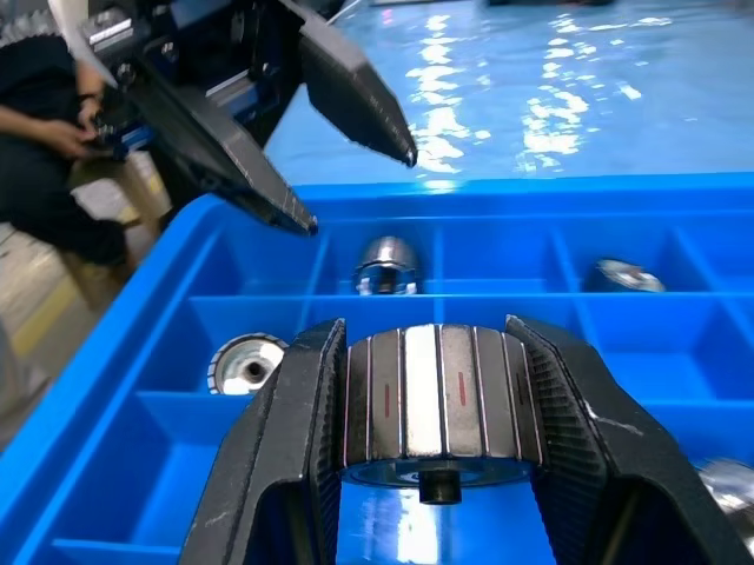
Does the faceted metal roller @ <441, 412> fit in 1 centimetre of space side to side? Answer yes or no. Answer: no
